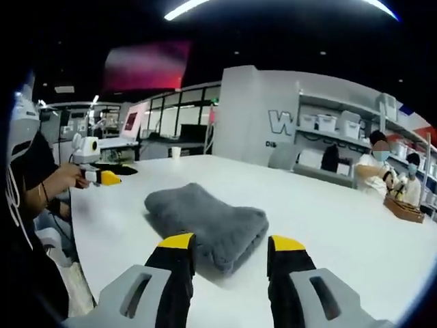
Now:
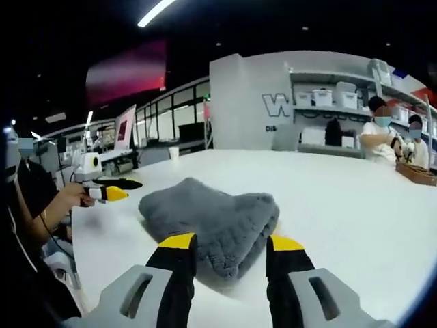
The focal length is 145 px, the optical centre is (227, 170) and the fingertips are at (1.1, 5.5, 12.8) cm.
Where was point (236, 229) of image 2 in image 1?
[235, 234]
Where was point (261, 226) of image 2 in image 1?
[253, 235]
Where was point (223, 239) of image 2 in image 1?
[225, 241]
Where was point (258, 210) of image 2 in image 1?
[253, 222]
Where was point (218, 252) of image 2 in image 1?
[220, 251]
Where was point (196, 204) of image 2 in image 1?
[201, 209]
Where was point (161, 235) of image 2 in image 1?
[166, 231]
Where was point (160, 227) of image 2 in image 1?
[168, 223]
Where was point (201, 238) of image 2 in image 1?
[206, 238]
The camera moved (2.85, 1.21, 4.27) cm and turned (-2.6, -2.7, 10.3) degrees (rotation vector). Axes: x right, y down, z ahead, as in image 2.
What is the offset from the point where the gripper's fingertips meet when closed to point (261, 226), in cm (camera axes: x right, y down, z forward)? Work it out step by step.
In image 1: (253, 235)
Lens distortion: too large to triangulate
Depth ≈ 18.0 cm
Right of the camera ≈ 4.6 cm
Down from the camera ≈ 7.5 cm
From the fingertips = (right, down, depth) - fingertips = (4.6, 7.5, 18.0) - (1.1, 5.5, 12.8) = (3.5, 2.0, 5.2) cm
Is that point where the fingertips would close? no
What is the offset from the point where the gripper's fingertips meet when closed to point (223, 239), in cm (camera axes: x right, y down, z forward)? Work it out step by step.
In image 1: (225, 241)
Lens distortion: small
Corrected for the turn = (225, 241) rotated by (2.6, 2.7, -10.3) degrees = (244, 232)
Parallax in x = 244 - 223 = 21 px
Pixels from centre = 244 - 227 = 17 px
Depth = (focal length × move right - pixels from centre × move ahead) / parallax = (145 × 2.85 - 17 × 4.27) / 21 = (413.25 - 72.59) / 21 = 340.66 / 21 = 16.2 cm
Right of the camera ≈ -0.4 cm
Down from the camera ≈ 8.4 cm
From the fingertips = (right, down, depth) - fingertips = (-0.4, 8.4, 16.2) - (1.1, 5.5, 12.8) = (-1.5, 2.9, 3.4) cm
Is that point where the fingertips would close? no
